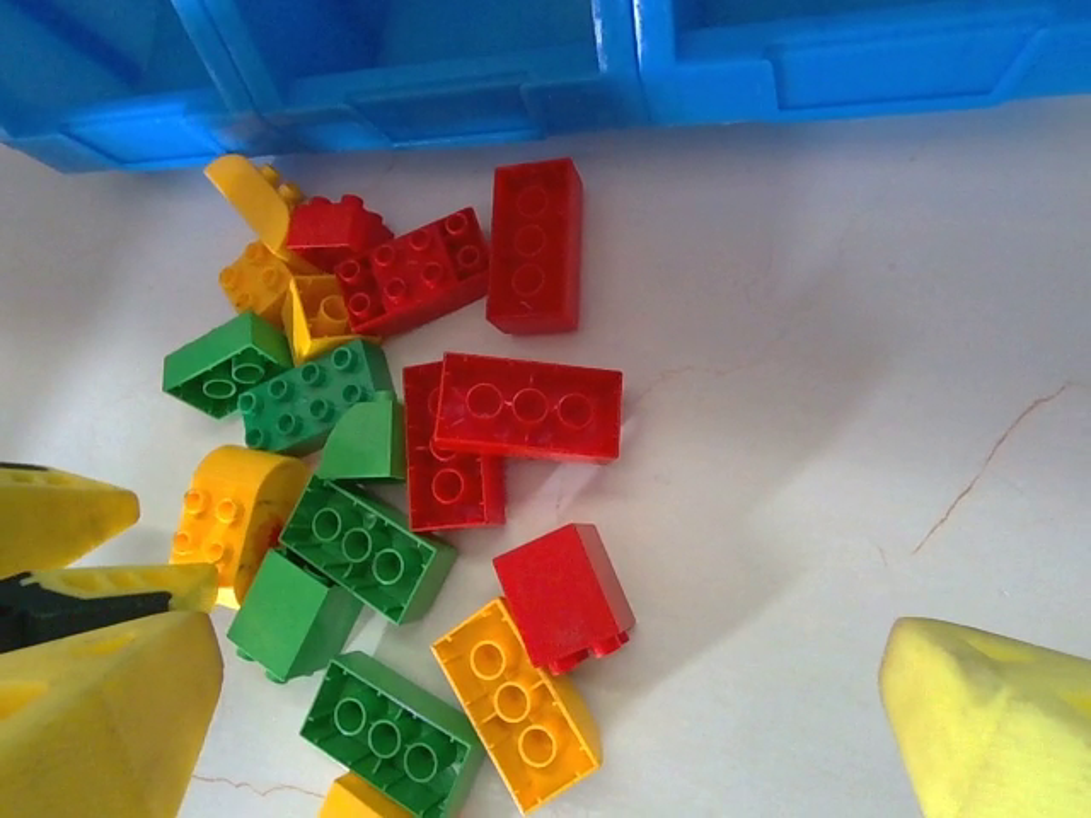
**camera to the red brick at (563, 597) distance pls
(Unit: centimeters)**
It's 21.9 centimeters away.

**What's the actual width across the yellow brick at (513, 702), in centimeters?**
The yellow brick at (513, 702): about 3.5 centimeters.

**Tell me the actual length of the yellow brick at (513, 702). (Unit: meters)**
I'd say 0.064 meters.

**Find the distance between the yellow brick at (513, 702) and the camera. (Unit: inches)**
The camera is 9.1 inches from the yellow brick at (513, 702).

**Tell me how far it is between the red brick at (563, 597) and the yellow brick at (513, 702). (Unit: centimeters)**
It's about 4.4 centimeters.

